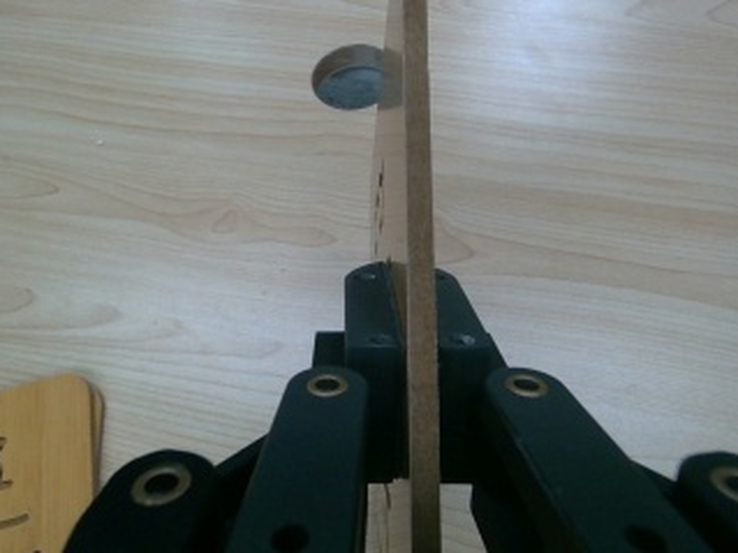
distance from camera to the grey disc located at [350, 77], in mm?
310
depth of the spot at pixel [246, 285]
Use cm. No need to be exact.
24
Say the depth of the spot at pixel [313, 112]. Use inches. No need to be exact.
11
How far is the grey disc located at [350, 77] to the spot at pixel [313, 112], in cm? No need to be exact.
5
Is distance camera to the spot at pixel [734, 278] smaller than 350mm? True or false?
True
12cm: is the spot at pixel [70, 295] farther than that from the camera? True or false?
True
